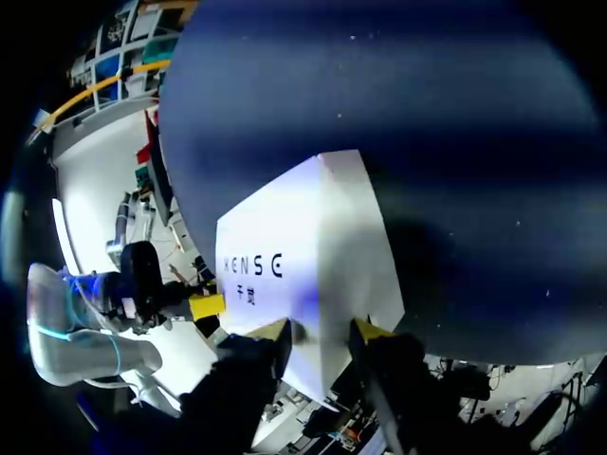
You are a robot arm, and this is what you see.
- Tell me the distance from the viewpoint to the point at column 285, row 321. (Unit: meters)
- 0.100 meters.
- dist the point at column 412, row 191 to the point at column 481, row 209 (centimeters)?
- 4.7 centimeters.
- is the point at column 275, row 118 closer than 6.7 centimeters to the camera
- No.
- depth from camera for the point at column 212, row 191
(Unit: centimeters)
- 31.6 centimeters.
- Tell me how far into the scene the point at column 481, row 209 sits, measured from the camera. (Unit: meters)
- 0.087 meters.
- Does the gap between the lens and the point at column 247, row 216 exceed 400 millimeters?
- No.
